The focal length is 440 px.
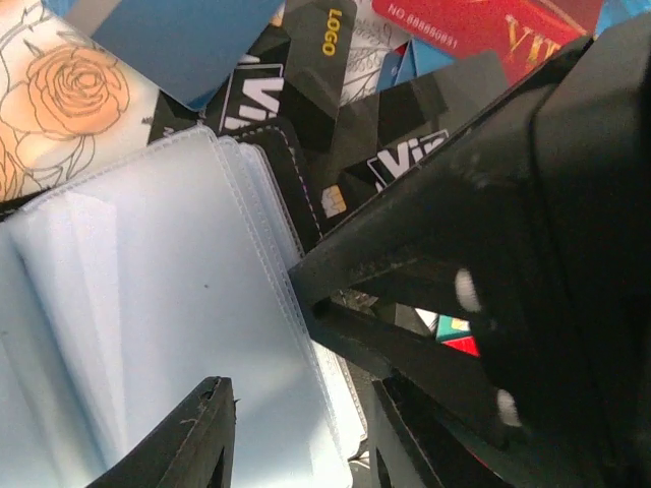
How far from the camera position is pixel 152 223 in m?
0.108

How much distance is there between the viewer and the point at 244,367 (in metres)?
0.119

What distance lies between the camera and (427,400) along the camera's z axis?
86 mm

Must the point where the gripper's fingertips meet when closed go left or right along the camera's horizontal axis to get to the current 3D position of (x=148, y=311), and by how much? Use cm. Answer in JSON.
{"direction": "left", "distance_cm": 4.1}

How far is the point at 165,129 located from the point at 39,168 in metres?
0.036

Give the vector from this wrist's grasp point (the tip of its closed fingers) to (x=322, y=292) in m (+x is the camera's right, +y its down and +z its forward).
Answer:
(0.004, -0.023, 0.008)

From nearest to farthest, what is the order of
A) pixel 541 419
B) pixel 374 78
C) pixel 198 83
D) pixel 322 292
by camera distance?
1. pixel 541 419
2. pixel 322 292
3. pixel 198 83
4. pixel 374 78

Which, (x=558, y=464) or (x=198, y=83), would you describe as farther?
(x=198, y=83)

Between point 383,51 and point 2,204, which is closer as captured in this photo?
point 2,204

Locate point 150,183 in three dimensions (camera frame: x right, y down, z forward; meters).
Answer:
(-0.044, -0.015, 0.108)

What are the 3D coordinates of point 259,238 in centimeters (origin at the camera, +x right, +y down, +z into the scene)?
(-1.8, -0.1, 11.8)

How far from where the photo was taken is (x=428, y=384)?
86 mm

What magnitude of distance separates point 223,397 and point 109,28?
107mm

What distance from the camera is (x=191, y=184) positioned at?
0.111 m

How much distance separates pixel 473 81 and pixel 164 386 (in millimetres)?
139

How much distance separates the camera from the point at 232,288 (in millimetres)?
116

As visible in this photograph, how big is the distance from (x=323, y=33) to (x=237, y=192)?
0.065m

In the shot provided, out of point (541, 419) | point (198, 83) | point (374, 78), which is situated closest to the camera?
point (541, 419)

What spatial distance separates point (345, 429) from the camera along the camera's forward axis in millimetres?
135

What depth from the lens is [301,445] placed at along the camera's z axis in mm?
127

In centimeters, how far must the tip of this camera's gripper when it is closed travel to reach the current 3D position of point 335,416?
4.2

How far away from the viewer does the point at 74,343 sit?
0.108 meters

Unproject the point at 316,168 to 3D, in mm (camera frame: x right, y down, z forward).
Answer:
(-3, -24, 139)

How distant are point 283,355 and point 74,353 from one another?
0.055 meters

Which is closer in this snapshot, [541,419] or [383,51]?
[541,419]

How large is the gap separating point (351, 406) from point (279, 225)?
6.0 cm

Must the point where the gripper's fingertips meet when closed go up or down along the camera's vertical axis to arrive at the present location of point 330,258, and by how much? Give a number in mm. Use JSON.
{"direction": "up", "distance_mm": 31}
